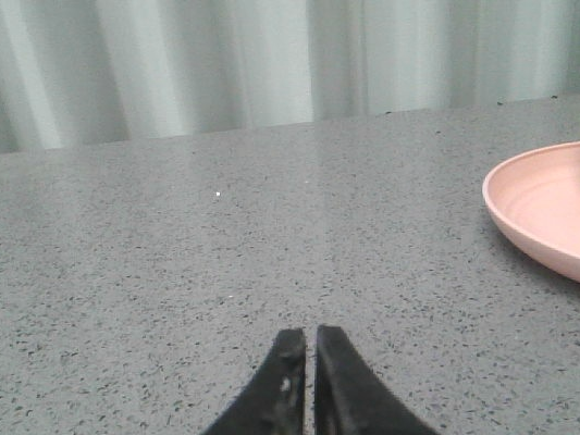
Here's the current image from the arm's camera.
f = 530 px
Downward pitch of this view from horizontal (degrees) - 24°
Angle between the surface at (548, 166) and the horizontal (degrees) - 59°
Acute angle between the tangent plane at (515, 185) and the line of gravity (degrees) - 35°
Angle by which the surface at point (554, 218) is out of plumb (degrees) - 89°
